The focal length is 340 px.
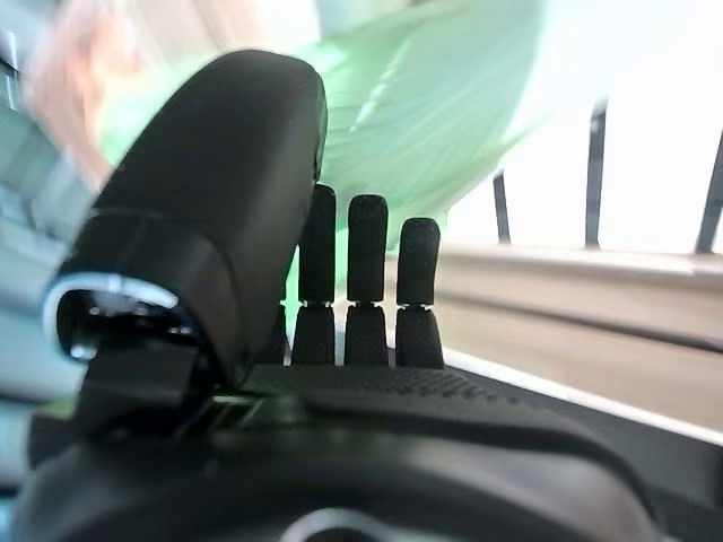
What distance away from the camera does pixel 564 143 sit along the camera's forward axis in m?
0.29

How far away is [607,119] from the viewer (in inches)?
10.22

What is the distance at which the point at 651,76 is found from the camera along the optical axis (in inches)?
8.99

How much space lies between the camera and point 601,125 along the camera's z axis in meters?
0.27

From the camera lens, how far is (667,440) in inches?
9.41

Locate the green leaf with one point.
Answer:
[429, 125]

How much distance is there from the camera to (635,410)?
23.9cm
